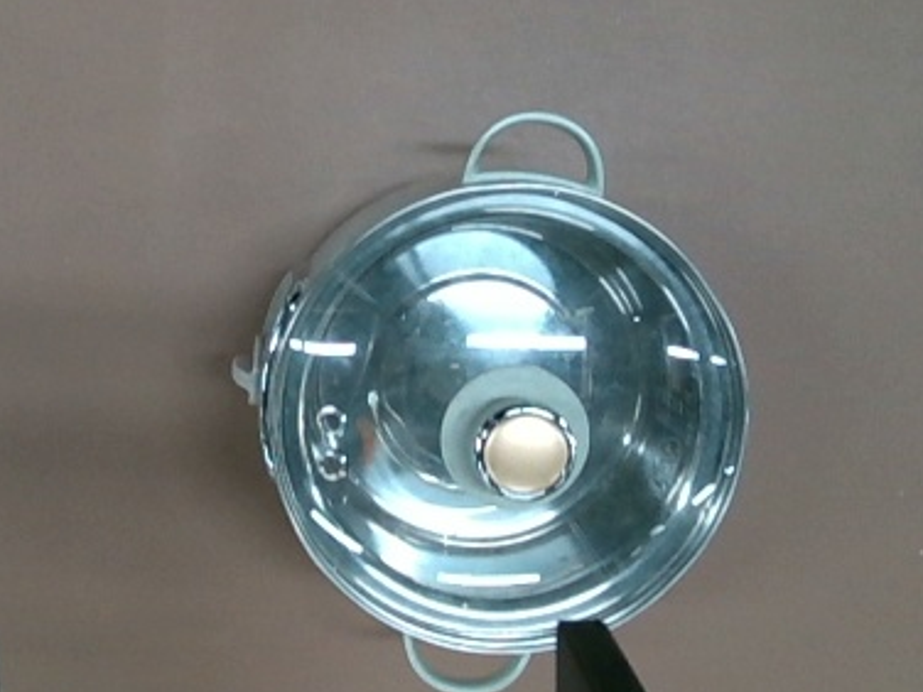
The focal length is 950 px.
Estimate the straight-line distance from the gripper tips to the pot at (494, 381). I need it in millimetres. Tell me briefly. Distance is 306 mm.
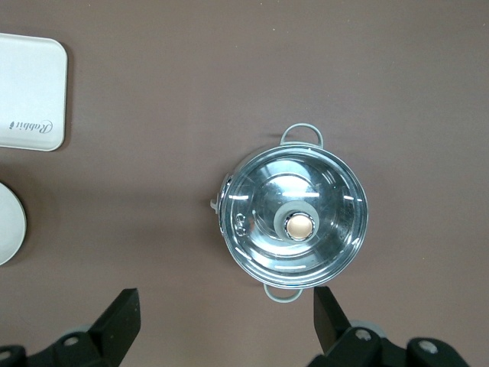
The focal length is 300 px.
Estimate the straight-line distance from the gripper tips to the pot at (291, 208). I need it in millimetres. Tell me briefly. Distance is 306 mm.
